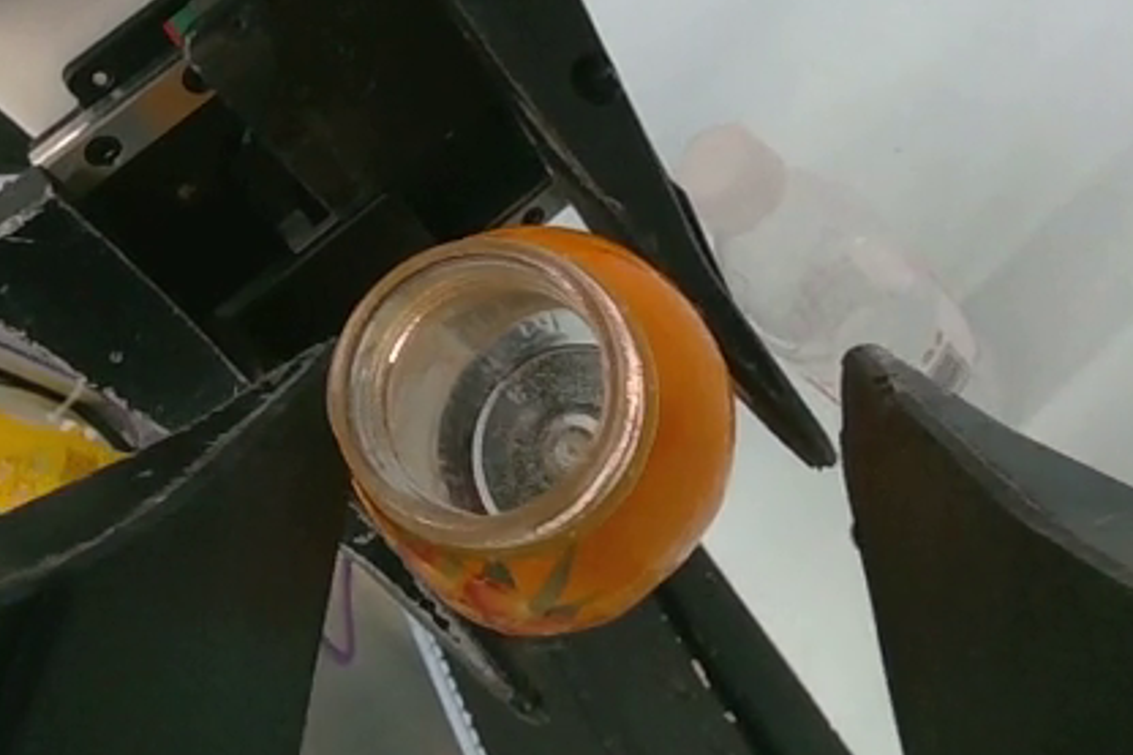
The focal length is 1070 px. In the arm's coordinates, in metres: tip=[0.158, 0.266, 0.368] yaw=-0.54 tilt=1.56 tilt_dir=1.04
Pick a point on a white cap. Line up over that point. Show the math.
White cap: at (731, 173)
Where the gripper would land: (597, 362)
Offset right in the image ≈ -0.033 m, after correcting for the viewing angle (in raw pixels, the point is right of the landing spot)
Offset up in the image ≈ 0.144 m
Image right, in the arm's axes = (cos(yaw), sin(yaw)) = (cos(-0.54), sin(-0.54)) = (0.858, -0.514)
Image up, in the arm's axes = (-sin(yaw), cos(yaw)) = (0.514, 0.858)
Move = offset right × image right + offset up × image up = -0.033 × (0.858, -0.514) + 0.144 × (0.514, 0.858) = (0.046, 0.141) m
New position = tip + move = (0.158, 0.266) + (0.046, 0.141) = (0.204, 0.407) m
Length of the move = √(0.046² + 0.141²) = 0.148 m
Lined up before the move (within 0.02 m)? 0.148 ≥ 0.02, so no
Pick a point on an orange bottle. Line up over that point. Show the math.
Orange bottle: at (529, 396)
Where the gripper would land: (597, 362)
Offset right in the image ≈ -0.001 m
Offset up in the image ≈ -0.011 m
Image right, in the arm's axes = (cos(yaw), sin(yaw)) = (cos(-0.54), sin(-0.54)) = (0.858, -0.514)
Image up, in the arm's axes = (-sin(yaw), cos(yaw)) = (0.514, 0.858)
Move = offset right × image right + offset up × image up = -0.001 × (0.858, -0.514) + (-0.011) × (0.514, 0.858) = (-0.007, -0.009) m
New position = tip + move = (0.158, 0.266) + (-0.007, -0.009) = (0.151, 0.257) m
Length of the move = √((-0.007)² + (-0.009)²) = 0.011 m
Lined up before the move (within 0.02 m)? 0.011 < 0.02, so yes
